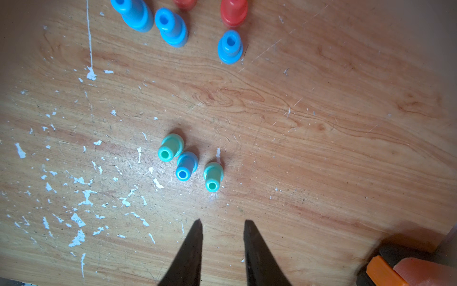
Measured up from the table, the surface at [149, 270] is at 0.0 centimeters.
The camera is 19.5 centimeters above the table.
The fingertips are 11.8 centimeters off the table.
